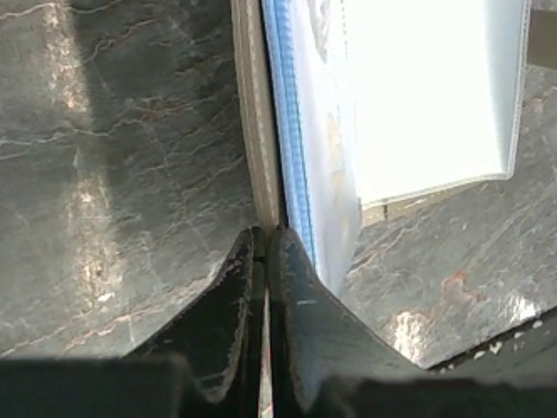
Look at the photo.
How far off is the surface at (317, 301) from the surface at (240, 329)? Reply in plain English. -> Estimated: 1.7 cm.
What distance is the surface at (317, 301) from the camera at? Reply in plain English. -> I'd estimate 10.4 cm.
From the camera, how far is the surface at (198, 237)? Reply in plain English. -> The depth is 20.1 cm.
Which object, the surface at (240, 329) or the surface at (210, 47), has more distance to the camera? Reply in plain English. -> The surface at (210, 47) sits farther back.
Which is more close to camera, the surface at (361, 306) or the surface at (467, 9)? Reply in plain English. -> The surface at (467, 9), by the look of it.
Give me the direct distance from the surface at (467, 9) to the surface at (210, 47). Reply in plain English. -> About 8.3 cm.
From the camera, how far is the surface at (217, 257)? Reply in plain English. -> It's 20.7 cm away.
